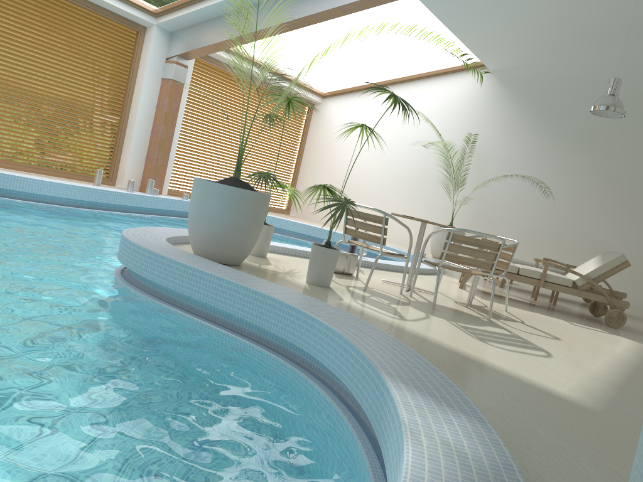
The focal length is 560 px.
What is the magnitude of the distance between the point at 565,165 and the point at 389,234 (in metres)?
4.08

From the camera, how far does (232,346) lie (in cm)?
333

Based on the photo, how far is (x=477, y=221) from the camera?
1196 cm

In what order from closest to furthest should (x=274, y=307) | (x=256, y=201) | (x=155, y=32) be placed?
(x=274, y=307) → (x=256, y=201) → (x=155, y=32)

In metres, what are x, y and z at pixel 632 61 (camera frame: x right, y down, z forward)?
(5.84, -3.38, 10.47)

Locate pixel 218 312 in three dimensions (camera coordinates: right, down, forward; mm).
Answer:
(-695, 479, 3746)

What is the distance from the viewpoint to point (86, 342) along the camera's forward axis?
2.84m

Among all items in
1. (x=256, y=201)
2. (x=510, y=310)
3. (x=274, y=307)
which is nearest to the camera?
(x=274, y=307)

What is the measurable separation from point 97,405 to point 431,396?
4.27 feet

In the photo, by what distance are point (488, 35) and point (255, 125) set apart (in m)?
5.77

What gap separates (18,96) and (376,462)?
906cm

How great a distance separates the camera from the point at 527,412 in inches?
98.3

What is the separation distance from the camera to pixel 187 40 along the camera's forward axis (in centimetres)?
1016

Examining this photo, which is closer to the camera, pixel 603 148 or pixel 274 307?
pixel 274 307

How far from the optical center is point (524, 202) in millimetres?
11426

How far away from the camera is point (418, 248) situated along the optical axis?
571 centimetres

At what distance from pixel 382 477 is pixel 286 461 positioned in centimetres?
37

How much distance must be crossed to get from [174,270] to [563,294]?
7.78 meters

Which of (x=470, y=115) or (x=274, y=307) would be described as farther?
(x=470, y=115)

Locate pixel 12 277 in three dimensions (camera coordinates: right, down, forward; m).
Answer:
(-2.06, 0.24, 3.71)

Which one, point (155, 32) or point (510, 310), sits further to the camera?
point (155, 32)

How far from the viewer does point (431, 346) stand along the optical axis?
337 centimetres

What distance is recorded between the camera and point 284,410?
2.55 metres
